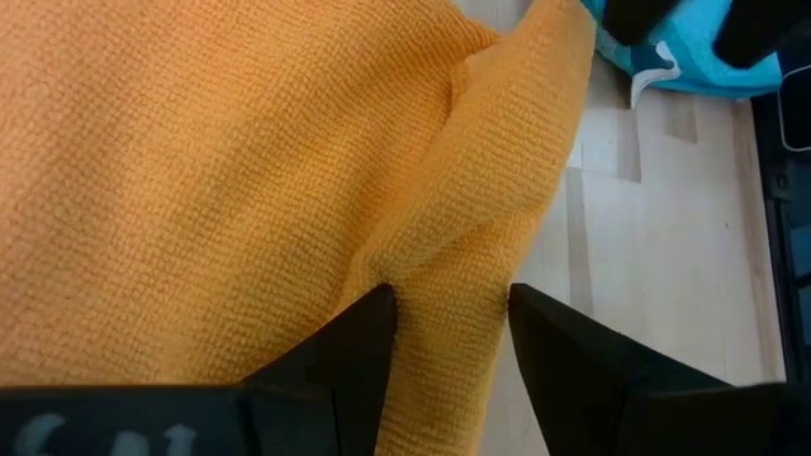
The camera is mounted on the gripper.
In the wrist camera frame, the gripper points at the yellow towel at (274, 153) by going up.
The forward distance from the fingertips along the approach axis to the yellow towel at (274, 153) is 1.8 centimetres.
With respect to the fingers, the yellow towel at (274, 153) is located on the left.
